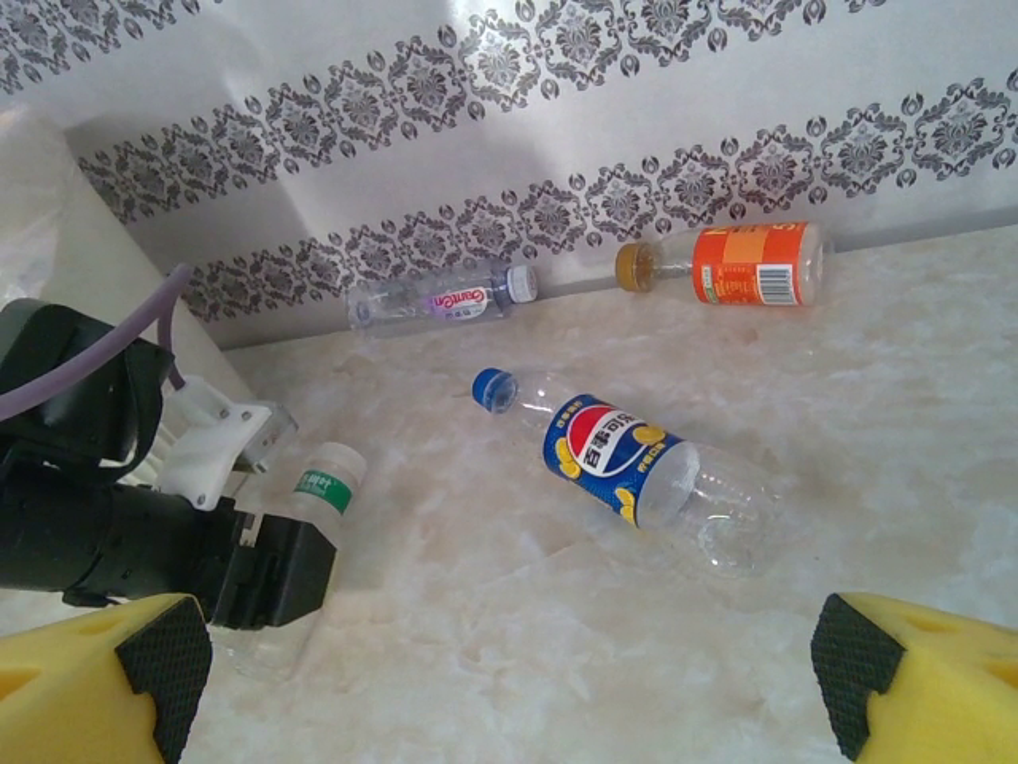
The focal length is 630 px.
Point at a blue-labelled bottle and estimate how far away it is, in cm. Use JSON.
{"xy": [691, 492], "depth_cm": 35.6}
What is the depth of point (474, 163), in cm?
51.5
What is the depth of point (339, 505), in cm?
43.9
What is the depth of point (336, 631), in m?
0.410
